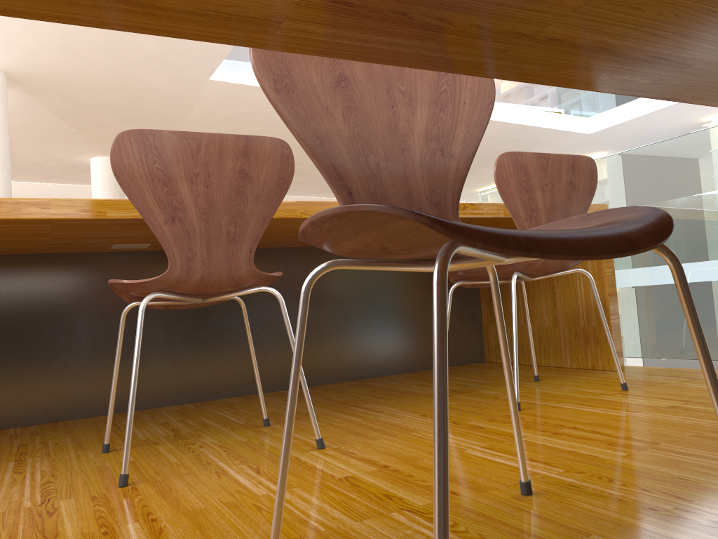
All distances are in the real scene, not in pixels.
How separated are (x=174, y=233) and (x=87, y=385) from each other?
107cm

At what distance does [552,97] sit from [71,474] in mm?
10620

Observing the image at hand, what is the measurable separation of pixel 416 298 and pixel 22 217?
1681mm

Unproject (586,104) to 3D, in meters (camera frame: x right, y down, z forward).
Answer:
(3.09, -2.23, 8.45)

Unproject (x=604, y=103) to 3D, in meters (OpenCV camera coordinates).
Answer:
(3.23, -2.18, 8.17)

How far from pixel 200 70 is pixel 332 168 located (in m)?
5.86

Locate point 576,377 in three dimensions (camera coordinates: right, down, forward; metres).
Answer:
(0.75, 0.37, 2.16)

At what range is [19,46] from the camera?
17.4ft

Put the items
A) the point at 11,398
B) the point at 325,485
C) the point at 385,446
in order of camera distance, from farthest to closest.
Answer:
the point at 11,398, the point at 385,446, the point at 325,485

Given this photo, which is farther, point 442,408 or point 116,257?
point 116,257

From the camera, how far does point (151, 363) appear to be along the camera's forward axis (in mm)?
2193

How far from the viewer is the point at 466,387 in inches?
83.0

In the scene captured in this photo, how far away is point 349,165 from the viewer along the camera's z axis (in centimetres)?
82

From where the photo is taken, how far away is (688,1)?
0.56 m

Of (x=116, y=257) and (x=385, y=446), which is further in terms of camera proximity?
(x=116, y=257)

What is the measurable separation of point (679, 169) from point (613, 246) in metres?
1.81

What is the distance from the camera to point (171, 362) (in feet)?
7.30

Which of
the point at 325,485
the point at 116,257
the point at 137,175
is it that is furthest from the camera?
the point at 116,257

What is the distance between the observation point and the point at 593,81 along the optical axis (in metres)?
0.76

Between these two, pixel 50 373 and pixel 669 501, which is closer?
pixel 669 501

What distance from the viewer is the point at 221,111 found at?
7.25 metres

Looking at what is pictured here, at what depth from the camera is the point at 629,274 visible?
7.58ft

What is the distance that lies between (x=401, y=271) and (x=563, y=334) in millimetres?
713
